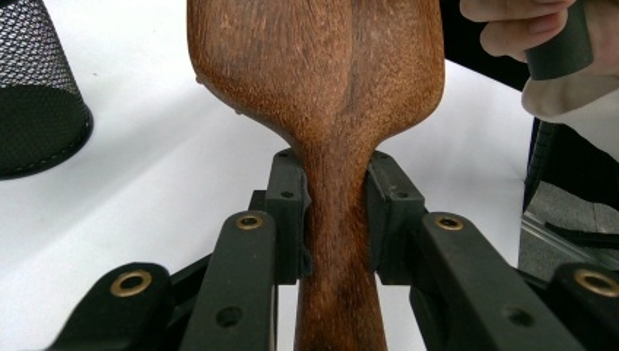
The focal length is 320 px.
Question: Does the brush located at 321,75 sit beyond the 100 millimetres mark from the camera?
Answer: nope

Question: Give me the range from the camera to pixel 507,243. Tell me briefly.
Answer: The distance between the lens and pixel 507,243 is 234 millimetres.

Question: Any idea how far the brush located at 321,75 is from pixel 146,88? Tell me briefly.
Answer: The vector from the brush located at 321,75 to pixel 146,88 has a length of 226 millimetres.

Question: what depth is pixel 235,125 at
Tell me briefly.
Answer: The range from the camera to pixel 235,125 is 253 millimetres.

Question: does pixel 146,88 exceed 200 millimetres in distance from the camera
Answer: yep

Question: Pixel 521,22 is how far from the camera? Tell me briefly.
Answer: Looking through the camera, pixel 521,22 is about 142 millimetres away.

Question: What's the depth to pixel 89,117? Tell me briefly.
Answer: The distance between the lens and pixel 89,117 is 222 millimetres.

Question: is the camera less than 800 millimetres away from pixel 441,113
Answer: yep

